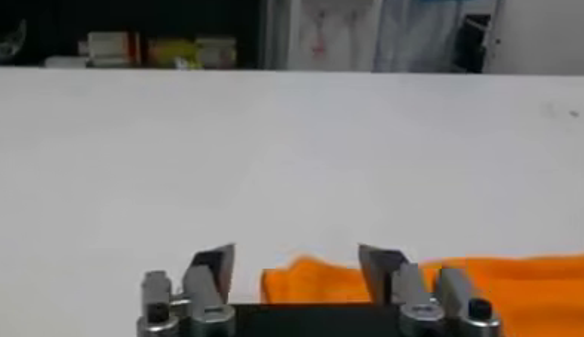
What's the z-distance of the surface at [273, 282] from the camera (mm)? I'd say 295 mm.
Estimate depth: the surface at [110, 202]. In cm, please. About 38.1 cm.
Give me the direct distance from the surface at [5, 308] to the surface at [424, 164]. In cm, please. Around 36.0 cm, point to point.
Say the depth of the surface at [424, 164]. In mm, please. It's 472 mm away.
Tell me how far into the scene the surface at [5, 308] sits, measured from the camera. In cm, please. Roughly 28.0 cm from the viewpoint.
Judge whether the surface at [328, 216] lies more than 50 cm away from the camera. No
